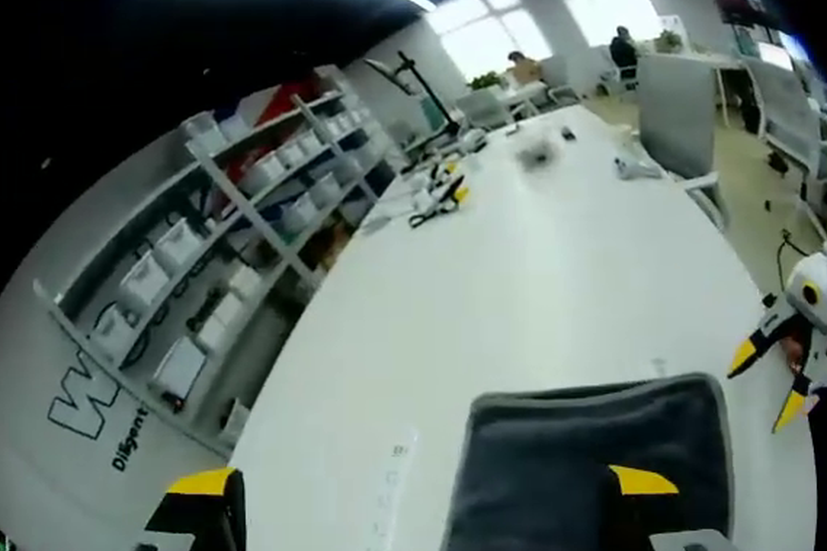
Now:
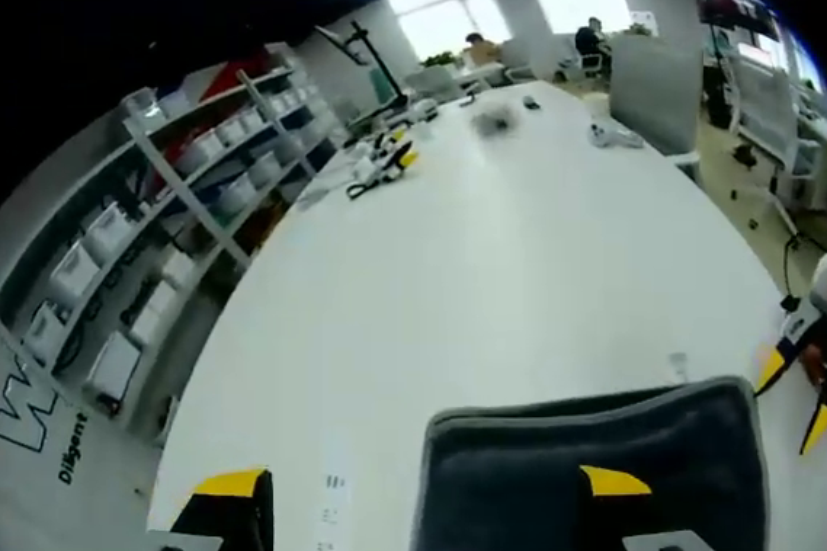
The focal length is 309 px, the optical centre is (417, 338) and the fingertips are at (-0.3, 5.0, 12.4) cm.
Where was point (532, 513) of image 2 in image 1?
[539, 469]
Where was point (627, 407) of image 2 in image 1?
[612, 394]
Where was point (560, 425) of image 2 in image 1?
[563, 406]
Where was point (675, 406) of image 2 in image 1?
[648, 395]
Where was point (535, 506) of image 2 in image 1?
[542, 464]
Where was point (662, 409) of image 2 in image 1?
[637, 397]
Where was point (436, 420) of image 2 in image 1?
[478, 399]
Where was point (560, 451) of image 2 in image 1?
[561, 425]
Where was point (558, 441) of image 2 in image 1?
[561, 417]
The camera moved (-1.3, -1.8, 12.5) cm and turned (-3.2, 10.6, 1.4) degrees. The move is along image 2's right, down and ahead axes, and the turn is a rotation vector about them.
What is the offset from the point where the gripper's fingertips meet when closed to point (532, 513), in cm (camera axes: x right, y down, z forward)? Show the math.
Match in image 1: (539, 469)
Lens distortion: too large to triangulate
Depth ≈ 21.1 cm
Right of the camera ≈ 9.4 cm
Down from the camera ≈ 14.4 cm
From the fingertips = (right, down, depth) - fingertips = (9.4, 14.4, 21.1) - (-0.3, 5.0, 12.4) = (9.7, 9.4, 8.7) cm
Between the fingers? no
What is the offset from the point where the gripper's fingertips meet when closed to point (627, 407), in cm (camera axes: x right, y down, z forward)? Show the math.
Match in image 1: (612, 394)
Lens distortion: noticeable, but triangulation still works here
With the camera's turn undone = (612, 394) rotated by (3.2, -10.6, -1.4) degrees = (540, 368)
Disparity in x = 540 - 627 = -87 px
Pixels from centre = 540 - 417 = 123 px
Depth = (focal length × move right - pixels from centre × move ahead) / disparity = (309 × (-1.3) - 123 × 12.5) / (-87) = (-401.7 - 1537.5) / (-87) = -1939.2 / (-87) = 22.3 cm
Right of the camera ≈ 18.6 cm
Down from the camera ≈ 6.2 cm
From the fingertips = (right, down, depth) - fingertips = (18.6, 6.2, 22.3) - (-0.3, 5.0, 12.4) = (18.9, 1.2, 9.9) cm
Between the fingers? no
